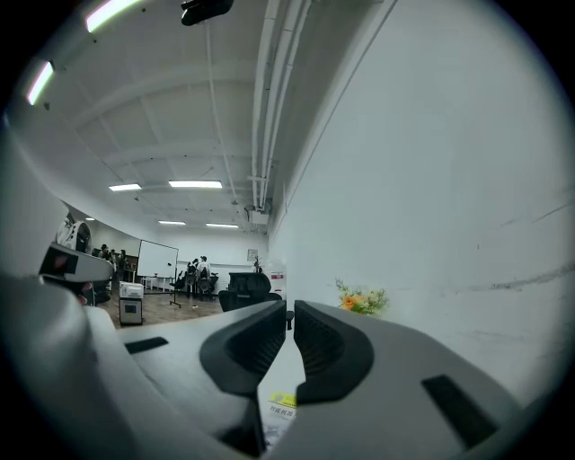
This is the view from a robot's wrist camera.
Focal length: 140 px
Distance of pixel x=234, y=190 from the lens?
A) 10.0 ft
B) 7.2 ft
A) 10.0 ft

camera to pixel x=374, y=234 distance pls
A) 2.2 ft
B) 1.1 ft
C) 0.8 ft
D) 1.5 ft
D) 1.5 ft

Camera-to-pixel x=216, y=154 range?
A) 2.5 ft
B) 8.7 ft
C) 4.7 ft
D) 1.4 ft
B) 8.7 ft

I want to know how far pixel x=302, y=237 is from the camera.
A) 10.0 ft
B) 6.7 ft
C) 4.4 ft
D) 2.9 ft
C) 4.4 ft

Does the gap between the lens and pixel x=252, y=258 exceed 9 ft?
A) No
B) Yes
B) Yes

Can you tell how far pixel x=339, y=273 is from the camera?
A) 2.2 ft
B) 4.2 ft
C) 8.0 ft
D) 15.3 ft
A) 2.2 ft

